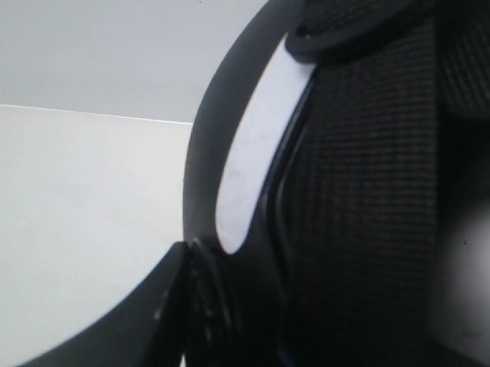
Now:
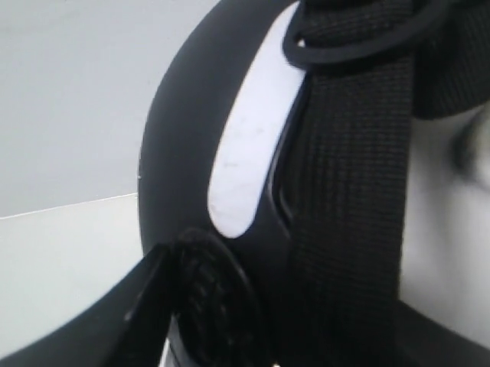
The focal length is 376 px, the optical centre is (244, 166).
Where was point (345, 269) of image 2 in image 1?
on the gripper
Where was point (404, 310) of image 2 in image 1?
on the gripper
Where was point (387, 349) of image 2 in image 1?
on the gripper
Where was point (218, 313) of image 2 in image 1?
moved
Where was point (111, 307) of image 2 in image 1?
on the gripper
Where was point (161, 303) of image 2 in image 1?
on the gripper
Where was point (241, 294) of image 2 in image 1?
moved
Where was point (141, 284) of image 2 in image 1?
on the gripper
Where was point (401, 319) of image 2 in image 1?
on the gripper
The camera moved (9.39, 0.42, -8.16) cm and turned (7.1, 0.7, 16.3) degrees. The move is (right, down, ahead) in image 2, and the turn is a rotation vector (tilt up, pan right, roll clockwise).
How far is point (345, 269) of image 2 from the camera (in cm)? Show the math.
In image 1: it moves with the camera, so can't triangulate
Depth: about 7.0 cm
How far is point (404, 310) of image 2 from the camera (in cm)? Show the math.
In image 1: it moves with the camera, so can't triangulate
Depth: about 7.9 cm
